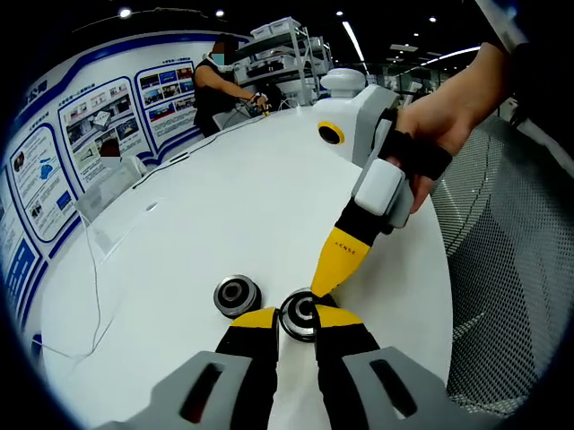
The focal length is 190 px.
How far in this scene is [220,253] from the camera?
0.739ft

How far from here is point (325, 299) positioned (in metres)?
0.136

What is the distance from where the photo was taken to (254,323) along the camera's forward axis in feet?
0.279

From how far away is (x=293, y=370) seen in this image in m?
0.109

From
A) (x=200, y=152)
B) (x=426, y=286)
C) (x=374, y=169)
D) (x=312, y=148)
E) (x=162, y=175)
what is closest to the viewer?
(x=374, y=169)

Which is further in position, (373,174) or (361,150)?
(361,150)

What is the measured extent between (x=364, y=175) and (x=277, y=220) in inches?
6.37

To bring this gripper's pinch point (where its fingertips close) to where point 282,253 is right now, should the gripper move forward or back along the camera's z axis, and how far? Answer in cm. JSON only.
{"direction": "forward", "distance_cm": 9.3}

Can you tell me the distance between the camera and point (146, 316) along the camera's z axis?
0.515 feet

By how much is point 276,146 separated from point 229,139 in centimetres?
44.3

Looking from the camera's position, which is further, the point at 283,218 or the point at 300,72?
the point at 300,72

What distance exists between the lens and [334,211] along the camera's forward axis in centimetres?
24.6

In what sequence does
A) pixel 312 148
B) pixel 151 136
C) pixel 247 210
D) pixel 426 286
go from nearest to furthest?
pixel 426 286 → pixel 247 210 → pixel 312 148 → pixel 151 136

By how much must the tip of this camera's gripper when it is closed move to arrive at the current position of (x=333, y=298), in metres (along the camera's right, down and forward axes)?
(0.029, 0.006, 0.027)

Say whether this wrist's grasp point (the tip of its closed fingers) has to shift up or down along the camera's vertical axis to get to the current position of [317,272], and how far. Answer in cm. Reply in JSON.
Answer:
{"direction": "up", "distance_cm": 2.3}

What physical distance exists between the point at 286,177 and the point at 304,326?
27.9 centimetres

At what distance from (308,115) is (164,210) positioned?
36.21 inches

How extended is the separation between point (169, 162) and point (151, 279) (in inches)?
31.39

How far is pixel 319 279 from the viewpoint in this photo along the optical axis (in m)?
0.121

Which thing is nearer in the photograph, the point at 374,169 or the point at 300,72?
the point at 374,169

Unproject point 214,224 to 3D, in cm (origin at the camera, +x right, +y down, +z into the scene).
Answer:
(-12.1, 0.7, 27.7)

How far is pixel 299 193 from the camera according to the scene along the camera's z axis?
298 mm

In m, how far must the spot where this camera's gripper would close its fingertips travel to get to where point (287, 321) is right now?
0.022

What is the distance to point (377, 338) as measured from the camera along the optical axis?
4.56 inches

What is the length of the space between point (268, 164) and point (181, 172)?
37.4 cm

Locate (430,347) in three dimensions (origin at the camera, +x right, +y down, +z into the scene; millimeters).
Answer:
(107, 99, 92)

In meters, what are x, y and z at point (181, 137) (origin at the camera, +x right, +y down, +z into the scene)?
(-1.458, -1.078, 2.006)
